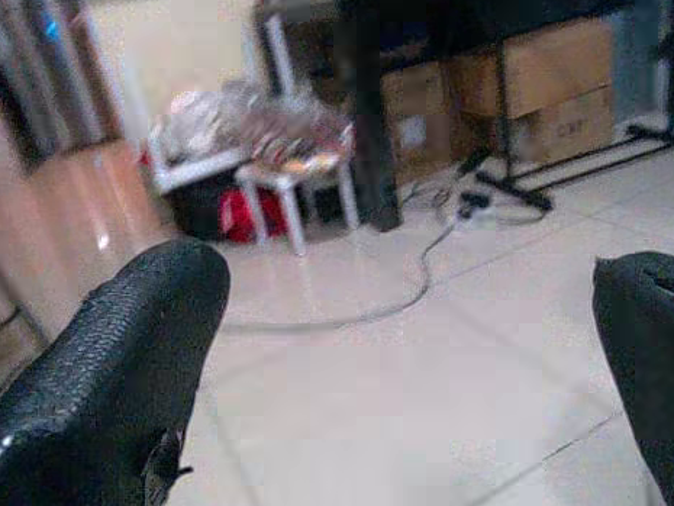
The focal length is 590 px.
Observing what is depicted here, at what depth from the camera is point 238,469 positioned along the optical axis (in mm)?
1032

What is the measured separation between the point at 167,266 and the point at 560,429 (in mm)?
990

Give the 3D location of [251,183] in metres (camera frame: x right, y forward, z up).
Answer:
(-0.250, 1.758, 0.207)

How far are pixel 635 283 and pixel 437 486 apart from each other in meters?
0.904

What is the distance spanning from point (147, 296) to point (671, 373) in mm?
69

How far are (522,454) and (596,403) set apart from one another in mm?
165

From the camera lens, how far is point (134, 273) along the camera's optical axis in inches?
3.33

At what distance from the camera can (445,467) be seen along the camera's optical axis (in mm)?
938

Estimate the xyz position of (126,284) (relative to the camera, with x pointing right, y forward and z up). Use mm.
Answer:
(-28, 80, -4)

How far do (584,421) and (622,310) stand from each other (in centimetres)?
97.5

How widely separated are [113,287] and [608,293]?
7.6 cm

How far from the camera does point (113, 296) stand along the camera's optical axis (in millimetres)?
77

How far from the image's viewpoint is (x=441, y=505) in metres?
0.884

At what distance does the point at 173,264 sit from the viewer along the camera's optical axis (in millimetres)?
88

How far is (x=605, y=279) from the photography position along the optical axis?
97 mm

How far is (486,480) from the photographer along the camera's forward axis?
901 mm

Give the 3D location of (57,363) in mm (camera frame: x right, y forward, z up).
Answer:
(-30, 65, -12)

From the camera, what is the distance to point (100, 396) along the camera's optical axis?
2.55 inches
